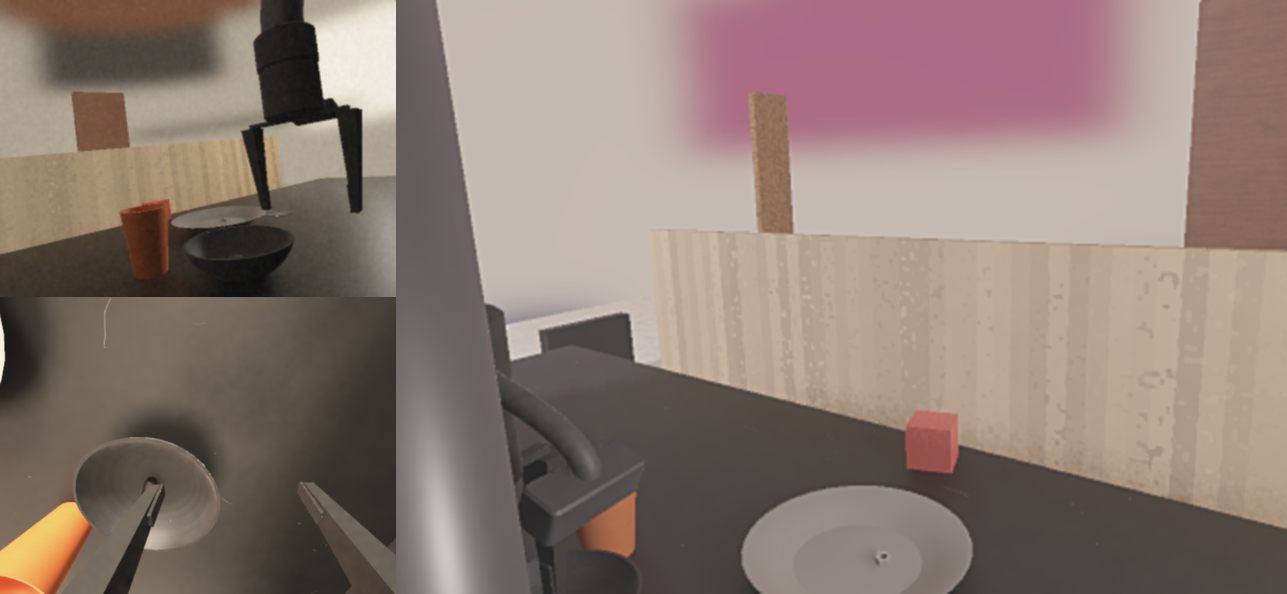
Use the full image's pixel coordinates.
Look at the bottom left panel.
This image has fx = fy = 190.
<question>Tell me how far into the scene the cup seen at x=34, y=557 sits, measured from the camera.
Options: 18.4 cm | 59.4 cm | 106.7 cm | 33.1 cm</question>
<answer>18.4 cm</answer>
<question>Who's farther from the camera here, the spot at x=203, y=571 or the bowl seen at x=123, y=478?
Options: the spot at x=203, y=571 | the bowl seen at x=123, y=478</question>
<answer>the spot at x=203, y=571</answer>
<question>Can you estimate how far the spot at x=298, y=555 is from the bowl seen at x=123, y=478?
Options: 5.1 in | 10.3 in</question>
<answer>10.3 in</answer>
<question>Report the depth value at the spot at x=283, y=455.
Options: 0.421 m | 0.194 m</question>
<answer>0.194 m</answer>
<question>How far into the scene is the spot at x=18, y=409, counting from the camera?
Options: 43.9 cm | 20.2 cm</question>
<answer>20.2 cm</answer>
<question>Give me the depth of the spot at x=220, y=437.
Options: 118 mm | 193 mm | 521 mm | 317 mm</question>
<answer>193 mm</answer>
